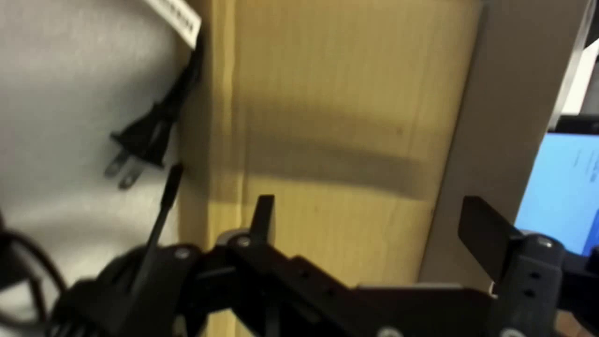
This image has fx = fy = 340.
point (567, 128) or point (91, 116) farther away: Point (567, 128)
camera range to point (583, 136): 364 mm
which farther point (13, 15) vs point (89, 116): Point (89, 116)
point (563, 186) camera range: 395 mm
